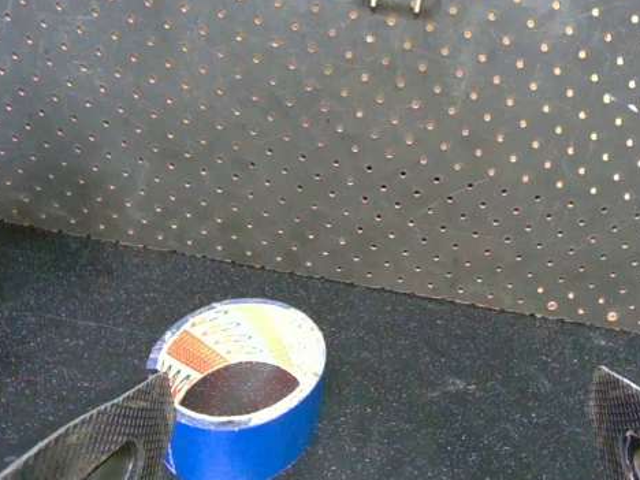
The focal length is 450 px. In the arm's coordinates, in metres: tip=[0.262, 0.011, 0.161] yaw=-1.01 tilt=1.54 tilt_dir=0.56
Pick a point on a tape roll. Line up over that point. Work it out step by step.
Tape roll: pixel (242, 378)
Where the gripper would land: below the picture
Error right in the picture: about -0.069 m
Error up in the picture: about 0.129 m
Picture right, in the arm's axes = (cos(yaw), sin(yaw)) = (cos(-1.01), sin(-1.01)) = (0.532, -0.847)
Picture up, in the arm's axes = (-sin(yaw), cos(yaw)) = (0.847, 0.532)
Move = error right * picture right + error up * picture up = -0.069 * (0.532, -0.847) + 0.129 * (0.847, 0.532) = (0.073, 0.127) m
Target = tip + move = (0.262, 0.011) + (0.073, 0.127) = (0.335, 0.138) m
Length of the move = sqrt(0.073^2 + 0.127^2) = 0.146 m
Lined up to begin with (within 0.02 m)? 0.146 >= 0.02, so no
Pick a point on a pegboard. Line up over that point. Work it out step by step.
Pegboard: pixel (495, 151)
Where the gripper would land: below the picture
Error right in the picture: about 0.079 m
Error up in the picture: about 0.239 m
Picture right, in the arm's axes = (cos(yaw), sin(yaw)) = (cos(-1.01), sin(-1.01)) = (0.532, -0.847)
Picture up, in the arm's axes = (-sin(yaw), cos(yaw)) = (0.847, 0.532)
Move = error right * picture right + error up * picture up = 0.079 * (0.532, -0.847) + 0.239 * (0.847, 0.532) = (0.244, 0.060) m
Target = tip + move = (0.262, 0.011) + (0.244, 0.060) = (0.506, 0.071) m
Length of the move = sqrt(0.244^2 + 0.060^2) = 0.251 m
Lined up to begin with (within 0.02 m)? 0.251 >= 0.02, so no
